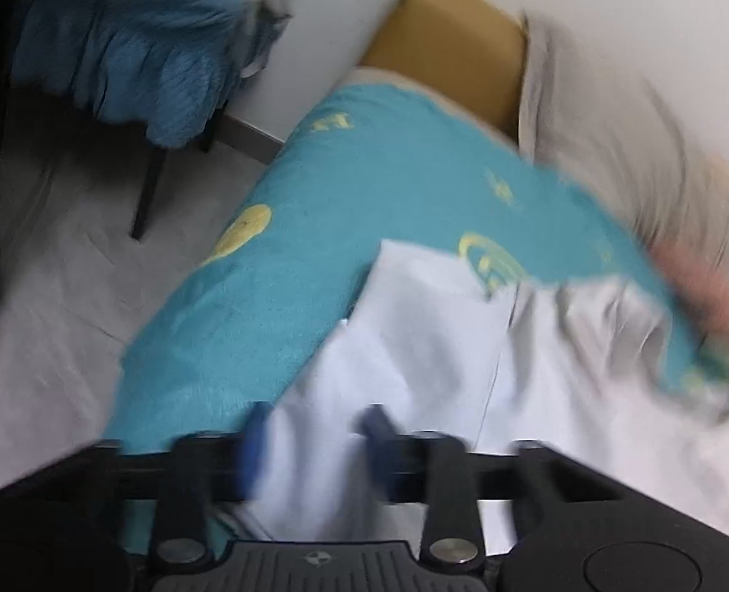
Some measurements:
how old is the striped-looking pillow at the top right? can't tell from a photo
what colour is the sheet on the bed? teal with yellow designs
Which object lies further away from the lens, the spot at pixel (128, 44) or the spot at pixel (440, 344)? The spot at pixel (128, 44)
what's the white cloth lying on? the bed
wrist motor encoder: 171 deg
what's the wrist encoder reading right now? 171 deg
